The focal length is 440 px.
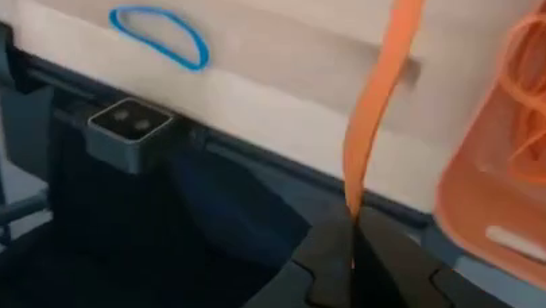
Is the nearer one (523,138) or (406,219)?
(523,138)

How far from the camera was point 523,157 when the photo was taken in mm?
217

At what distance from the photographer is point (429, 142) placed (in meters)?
0.25

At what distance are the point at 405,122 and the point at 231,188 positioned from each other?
153 mm

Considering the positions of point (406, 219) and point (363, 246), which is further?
point (406, 219)

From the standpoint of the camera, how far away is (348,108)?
264 millimetres

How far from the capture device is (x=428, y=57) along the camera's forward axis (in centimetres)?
22.9

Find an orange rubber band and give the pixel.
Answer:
(380, 91)

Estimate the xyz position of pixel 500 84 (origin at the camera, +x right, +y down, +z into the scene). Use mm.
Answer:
(103, -31, 187)

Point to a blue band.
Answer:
(162,34)

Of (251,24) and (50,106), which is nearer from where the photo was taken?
(251,24)

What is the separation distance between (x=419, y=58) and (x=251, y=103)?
11.5 cm

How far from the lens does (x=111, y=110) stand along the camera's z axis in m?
0.31

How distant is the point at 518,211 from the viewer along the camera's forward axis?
221mm

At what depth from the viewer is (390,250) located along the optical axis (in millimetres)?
78

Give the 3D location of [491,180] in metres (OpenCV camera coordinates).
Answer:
(0.121, 0.015, 0.231)

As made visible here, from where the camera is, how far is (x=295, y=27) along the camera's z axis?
0.26 metres

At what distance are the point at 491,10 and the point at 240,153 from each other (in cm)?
18.6
